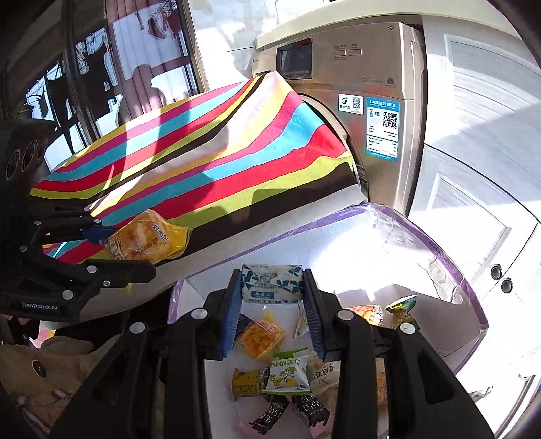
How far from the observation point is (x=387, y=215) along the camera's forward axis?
265 millimetres

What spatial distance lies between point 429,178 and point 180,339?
1.447 ft

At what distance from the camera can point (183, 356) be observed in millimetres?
55

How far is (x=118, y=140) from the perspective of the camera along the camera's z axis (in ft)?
1.796

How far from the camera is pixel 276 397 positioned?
18.8 cm

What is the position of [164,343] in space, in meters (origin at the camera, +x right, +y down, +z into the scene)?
(-0.043, 0.048, 0.066)

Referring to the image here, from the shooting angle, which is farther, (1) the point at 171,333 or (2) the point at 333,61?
(2) the point at 333,61

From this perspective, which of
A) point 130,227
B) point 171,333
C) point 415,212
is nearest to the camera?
point 171,333

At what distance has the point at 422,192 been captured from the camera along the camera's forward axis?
342mm

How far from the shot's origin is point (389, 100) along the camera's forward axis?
0.823 feet

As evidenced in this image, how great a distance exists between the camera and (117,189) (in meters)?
0.469

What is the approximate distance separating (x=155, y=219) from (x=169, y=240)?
0.061 feet

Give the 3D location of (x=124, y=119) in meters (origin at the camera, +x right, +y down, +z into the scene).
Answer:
(-0.747, -0.534, 0.757)

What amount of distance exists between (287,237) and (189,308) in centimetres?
16.2

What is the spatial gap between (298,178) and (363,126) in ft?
0.557

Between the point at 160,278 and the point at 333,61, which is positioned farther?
the point at 333,61

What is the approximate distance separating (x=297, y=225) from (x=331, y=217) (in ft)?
0.193

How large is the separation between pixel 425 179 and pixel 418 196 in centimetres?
4.5

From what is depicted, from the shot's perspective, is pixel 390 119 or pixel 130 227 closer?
pixel 130 227

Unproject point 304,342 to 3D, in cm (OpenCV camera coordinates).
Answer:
(4.5, 16.1, 24.8)

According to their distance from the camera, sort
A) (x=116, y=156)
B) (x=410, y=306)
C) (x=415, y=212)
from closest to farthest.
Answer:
(x=410, y=306), (x=415, y=212), (x=116, y=156)

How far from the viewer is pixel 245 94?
498 millimetres

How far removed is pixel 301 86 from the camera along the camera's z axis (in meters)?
0.409
